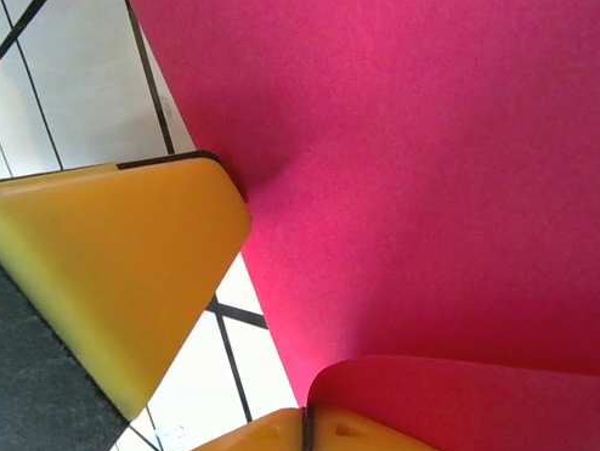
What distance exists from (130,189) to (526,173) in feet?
0.18

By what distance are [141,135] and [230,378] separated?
7.7cm

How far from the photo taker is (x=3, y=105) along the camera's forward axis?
0.781 ft

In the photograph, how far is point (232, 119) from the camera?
101 mm

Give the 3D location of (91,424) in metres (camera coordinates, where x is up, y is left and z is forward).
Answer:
(-0.027, 0.029, 0.064)

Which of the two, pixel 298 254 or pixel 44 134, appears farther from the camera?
pixel 44 134

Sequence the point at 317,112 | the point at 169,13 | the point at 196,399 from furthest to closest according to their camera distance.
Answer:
the point at 196,399, the point at 169,13, the point at 317,112

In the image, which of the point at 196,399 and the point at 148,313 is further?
the point at 196,399

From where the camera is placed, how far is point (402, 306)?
0.08 metres

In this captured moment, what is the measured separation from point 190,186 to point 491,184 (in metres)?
0.05

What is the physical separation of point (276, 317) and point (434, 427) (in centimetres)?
5.0

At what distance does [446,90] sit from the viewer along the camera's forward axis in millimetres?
66

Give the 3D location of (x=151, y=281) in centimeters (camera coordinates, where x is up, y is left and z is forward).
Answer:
(-0.8, 2.1, 6.8)

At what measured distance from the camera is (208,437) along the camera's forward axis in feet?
0.58

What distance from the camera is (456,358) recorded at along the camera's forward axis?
0.254ft

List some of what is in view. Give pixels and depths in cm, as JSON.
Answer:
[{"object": "paper", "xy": [457, 142], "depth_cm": 6.7}]

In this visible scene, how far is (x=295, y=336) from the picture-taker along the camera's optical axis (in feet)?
0.36

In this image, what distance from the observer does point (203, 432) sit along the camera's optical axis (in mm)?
179
